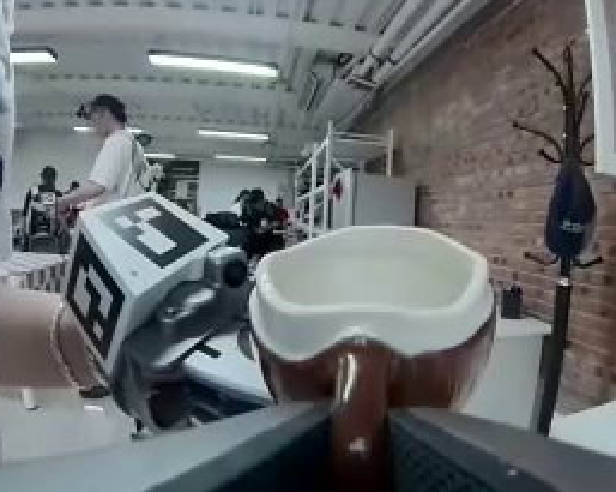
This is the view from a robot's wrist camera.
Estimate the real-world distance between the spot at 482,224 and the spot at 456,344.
around 210.3 cm
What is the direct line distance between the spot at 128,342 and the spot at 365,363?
around 13.3 cm
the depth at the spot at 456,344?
around 10.8 cm
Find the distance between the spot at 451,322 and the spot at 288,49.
around 399.9 cm
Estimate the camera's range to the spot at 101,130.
around 209.9 cm
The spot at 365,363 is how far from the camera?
around 10.5 cm
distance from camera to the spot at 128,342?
around 17.9 cm
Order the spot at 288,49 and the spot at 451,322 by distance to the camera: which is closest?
the spot at 451,322
